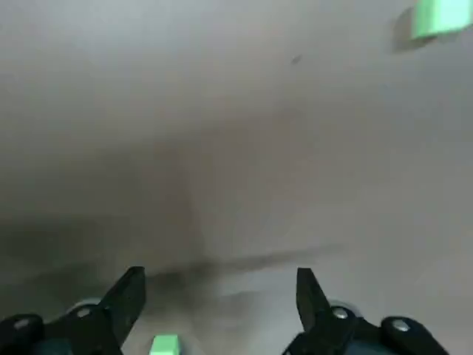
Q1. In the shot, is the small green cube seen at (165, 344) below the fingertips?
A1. Yes

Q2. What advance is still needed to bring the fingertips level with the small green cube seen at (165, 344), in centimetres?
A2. 7.0 centimetres

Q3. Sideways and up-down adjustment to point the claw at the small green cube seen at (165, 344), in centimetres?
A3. Left: 5.4 centimetres, down: 9.6 centimetres

